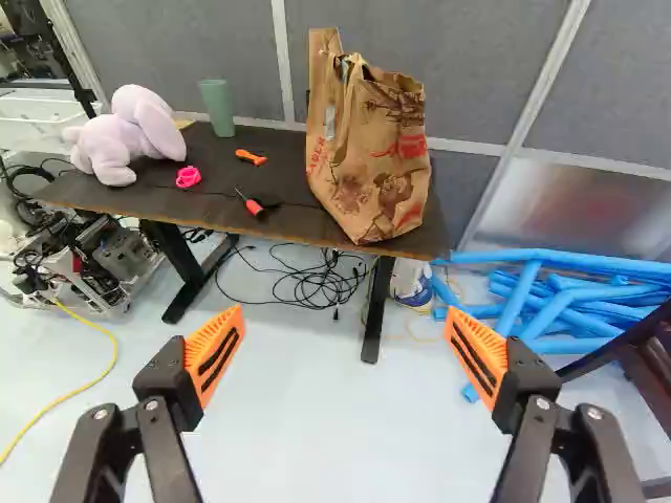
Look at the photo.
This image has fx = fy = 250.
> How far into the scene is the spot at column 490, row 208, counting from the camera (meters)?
Roughly 1.121 meters
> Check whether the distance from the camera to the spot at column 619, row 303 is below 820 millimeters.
No
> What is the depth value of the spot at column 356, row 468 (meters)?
Roughly 0.794 meters
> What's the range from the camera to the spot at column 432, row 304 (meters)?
Roughly 1.224 meters
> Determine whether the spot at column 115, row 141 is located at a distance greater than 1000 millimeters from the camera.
No
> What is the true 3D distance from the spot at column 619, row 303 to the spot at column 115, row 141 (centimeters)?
Roughly 203.1 centimeters
